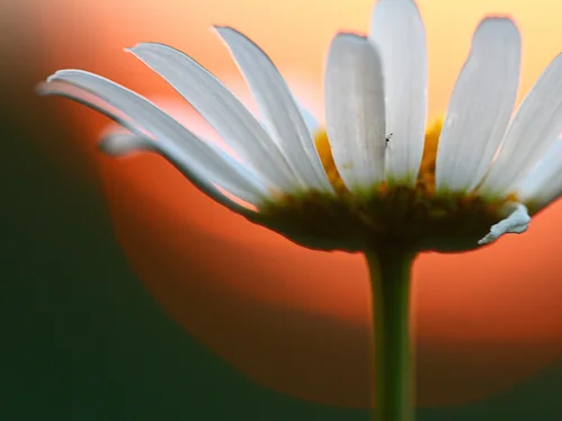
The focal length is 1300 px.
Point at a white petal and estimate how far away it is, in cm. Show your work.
Location: (157, 126)
Endpoints: (58, 72), (265, 196)
Size in pixels = √((265 - 58)² + (196 - 72)²) = 241 px
True size ≈ 1.6 cm
Distance from the camera = focal length · true size / size in pixels = 1300 · 1.6 / 241 = 8.6 cm
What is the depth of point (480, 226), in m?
0.084
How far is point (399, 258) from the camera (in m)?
0.082
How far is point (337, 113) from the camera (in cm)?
8.1
